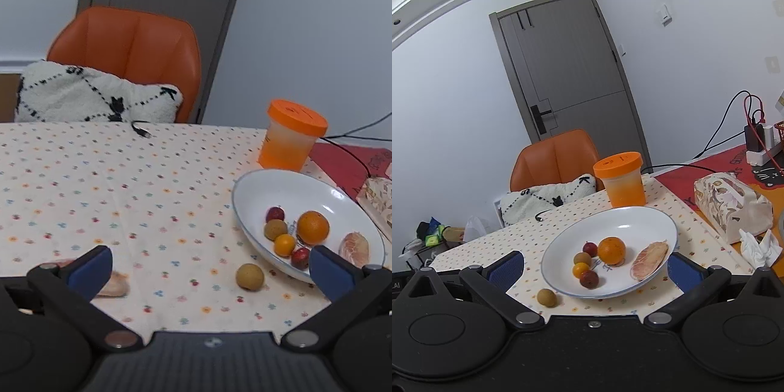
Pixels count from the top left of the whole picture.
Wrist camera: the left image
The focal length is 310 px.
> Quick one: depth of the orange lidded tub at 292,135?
44.2cm.
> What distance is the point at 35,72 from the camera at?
71.3cm.
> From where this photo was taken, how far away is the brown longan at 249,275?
27.8cm.
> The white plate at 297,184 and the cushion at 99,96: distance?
58.2cm.
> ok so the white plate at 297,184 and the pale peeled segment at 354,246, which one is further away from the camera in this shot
The white plate.
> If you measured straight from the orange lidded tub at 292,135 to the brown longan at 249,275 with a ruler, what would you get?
25.1cm.
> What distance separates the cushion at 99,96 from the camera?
76.2cm.
